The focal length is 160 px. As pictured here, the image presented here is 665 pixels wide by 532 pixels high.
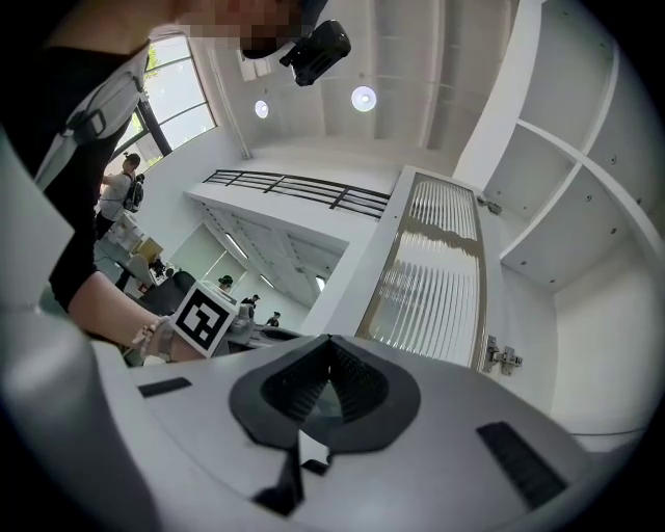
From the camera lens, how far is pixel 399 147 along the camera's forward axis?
11.244 ft

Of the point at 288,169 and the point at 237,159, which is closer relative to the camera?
the point at 288,169

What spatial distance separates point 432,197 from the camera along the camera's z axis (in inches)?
15.48

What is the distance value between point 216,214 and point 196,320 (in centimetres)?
497.5

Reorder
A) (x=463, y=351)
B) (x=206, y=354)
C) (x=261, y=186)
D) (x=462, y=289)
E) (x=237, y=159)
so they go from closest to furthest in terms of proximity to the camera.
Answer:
(x=206, y=354), (x=463, y=351), (x=462, y=289), (x=261, y=186), (x=237, y=159)

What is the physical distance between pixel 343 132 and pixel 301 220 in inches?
125.39

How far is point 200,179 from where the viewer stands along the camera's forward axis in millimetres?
3599

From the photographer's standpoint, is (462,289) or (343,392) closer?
(343,392)

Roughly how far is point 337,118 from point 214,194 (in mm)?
3515

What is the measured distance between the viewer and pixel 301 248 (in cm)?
312.5

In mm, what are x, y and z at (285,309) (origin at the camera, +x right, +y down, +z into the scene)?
(-2007, 2103, 6195)

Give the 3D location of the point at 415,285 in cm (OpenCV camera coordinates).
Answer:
(14.7, 4.8, 26.0)

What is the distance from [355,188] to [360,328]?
2846 mm

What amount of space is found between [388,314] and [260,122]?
5.913 m

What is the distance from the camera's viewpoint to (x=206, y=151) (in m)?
3.307

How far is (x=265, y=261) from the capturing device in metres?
4.792

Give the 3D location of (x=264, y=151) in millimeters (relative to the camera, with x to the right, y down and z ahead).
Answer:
(-2151, -3359, 4093)

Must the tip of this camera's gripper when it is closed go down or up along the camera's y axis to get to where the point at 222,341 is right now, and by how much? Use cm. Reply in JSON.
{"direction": "down", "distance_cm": 3.5}

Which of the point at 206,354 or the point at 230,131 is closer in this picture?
the point at 206,354

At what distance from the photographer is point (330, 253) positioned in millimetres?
2705

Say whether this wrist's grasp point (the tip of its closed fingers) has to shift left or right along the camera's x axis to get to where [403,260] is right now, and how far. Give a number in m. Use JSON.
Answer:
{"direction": "right", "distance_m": 0.144}

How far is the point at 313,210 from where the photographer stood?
2170 mm

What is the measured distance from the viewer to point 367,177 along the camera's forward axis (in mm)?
3105

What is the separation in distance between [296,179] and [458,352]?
361.1 centimetres

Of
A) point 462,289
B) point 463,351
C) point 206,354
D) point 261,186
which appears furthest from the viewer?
point 261,186

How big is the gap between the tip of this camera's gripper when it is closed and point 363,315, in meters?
0.149

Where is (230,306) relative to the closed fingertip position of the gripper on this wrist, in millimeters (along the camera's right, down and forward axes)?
(-106, -1, 43)
